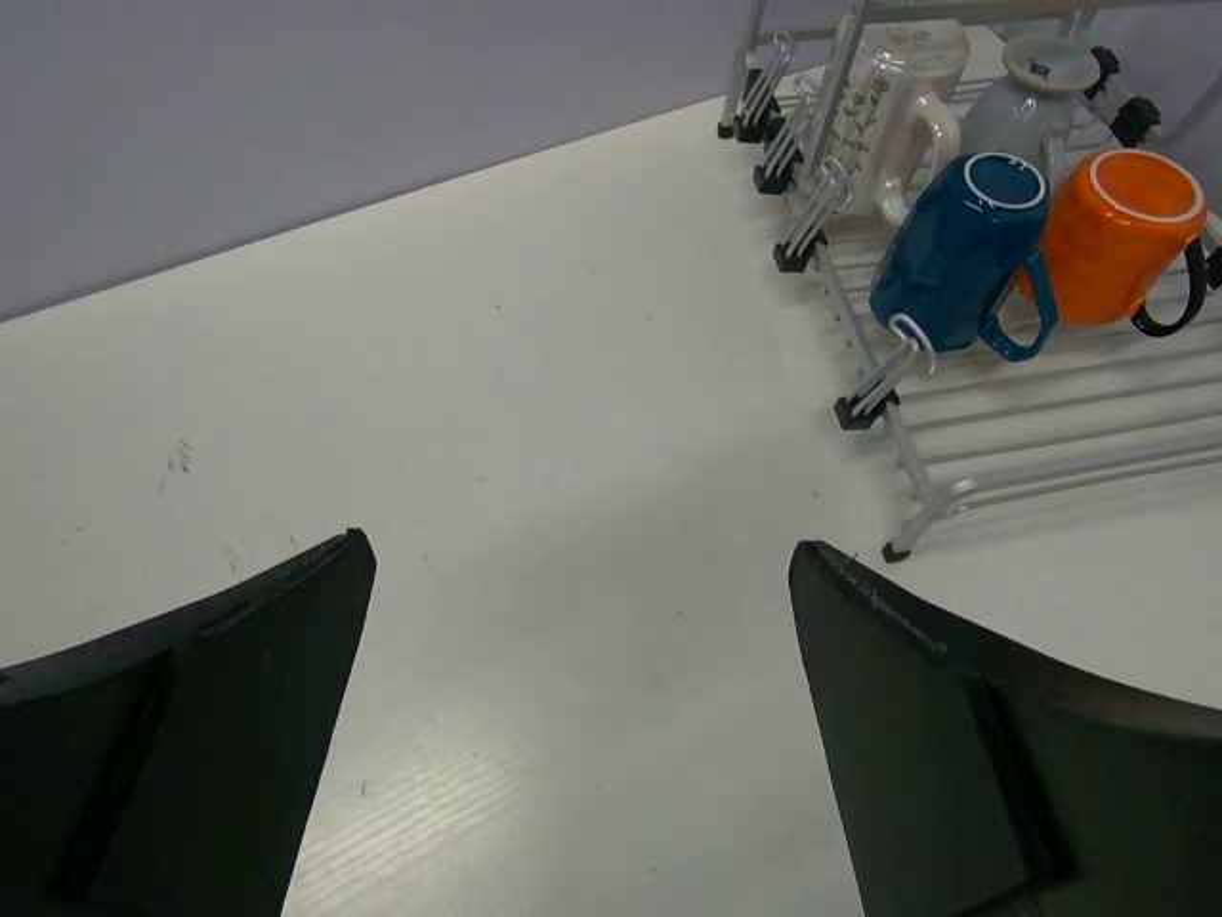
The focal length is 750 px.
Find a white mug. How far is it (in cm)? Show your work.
Pixel: (905, 71)
Opposite edges: (837, 113), (957, 125)
Apparent size = sqrt((957 - 837)^2 + (125 - 113)^2) = 121 px
Real size ≈ 7.6 cm
Distance from the camera = focal length * real size / apparent size = 750 * 7.6 / 121 = 47.1 cm
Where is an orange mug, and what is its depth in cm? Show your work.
Pixel: (1131, 211)
Opposite edges: (1123, 149), (1123, 318)
Apparent size = 318 - 149 = 169 px
Real size ≈ 11.0 cm
Distance from the camera = focal length * real size / apparent size = 750 * 11.0 / 169 = 48.8 cm
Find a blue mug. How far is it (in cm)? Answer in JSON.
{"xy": [957, 256], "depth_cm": 44.7}
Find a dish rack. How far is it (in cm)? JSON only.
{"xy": [1114, 405], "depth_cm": 55.1}
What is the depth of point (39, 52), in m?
0.434
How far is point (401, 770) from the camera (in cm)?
41.5
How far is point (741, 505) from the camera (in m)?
0.502
